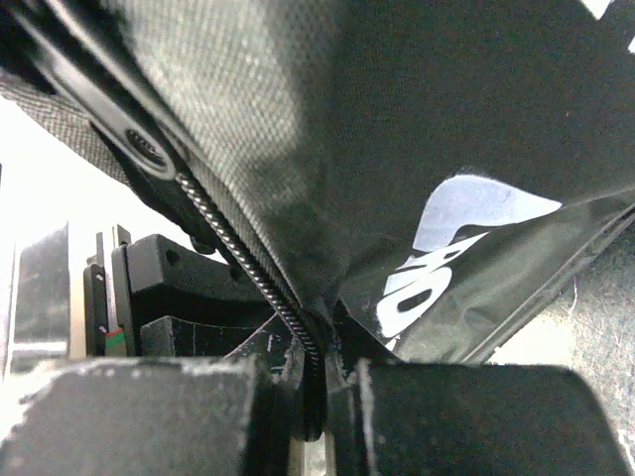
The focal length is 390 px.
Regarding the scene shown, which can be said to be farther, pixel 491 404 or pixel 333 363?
pixel 333 363

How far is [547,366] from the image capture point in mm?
35

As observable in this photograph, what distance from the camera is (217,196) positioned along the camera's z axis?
73mm

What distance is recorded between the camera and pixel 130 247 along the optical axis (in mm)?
135

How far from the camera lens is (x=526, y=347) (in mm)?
236

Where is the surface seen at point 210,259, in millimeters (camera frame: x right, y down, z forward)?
(-44, 7, 156)

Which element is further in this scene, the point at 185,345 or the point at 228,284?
the point at 228,284

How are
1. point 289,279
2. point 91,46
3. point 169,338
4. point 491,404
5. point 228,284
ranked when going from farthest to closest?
point 228,284, point 169,338, point 289,279, point 91,46, point 491,404

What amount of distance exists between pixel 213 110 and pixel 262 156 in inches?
0.45

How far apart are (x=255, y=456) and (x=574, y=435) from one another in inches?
1.05

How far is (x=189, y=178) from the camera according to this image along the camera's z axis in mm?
70

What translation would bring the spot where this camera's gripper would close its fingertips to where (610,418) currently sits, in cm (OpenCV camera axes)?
(15.4, 7.4, 5.3)

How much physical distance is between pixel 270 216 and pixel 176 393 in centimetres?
5.0

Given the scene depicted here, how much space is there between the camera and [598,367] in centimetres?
20.6

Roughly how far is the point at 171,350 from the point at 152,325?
0.036ft

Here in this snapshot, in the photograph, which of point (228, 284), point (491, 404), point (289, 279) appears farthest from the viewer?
point (228, 284)

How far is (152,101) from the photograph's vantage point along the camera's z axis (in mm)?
62

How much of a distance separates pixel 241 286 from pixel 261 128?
104mm

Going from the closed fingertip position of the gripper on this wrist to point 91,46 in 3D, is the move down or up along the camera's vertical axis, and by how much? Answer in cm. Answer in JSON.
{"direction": "up", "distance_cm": 4.8}

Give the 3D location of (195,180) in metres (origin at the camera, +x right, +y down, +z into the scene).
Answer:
(-0.023, -0.011, 0.071)

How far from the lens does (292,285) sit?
9.0 cm

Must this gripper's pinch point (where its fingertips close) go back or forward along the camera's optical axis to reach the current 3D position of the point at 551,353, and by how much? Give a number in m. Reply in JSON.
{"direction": "forward", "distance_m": 0.075}

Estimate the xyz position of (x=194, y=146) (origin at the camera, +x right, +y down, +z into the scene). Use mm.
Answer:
(-22, -17, 67)

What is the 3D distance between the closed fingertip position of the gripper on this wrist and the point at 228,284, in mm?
36

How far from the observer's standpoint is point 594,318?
8.05 inches

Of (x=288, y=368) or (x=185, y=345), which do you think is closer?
(x=288, y=368)
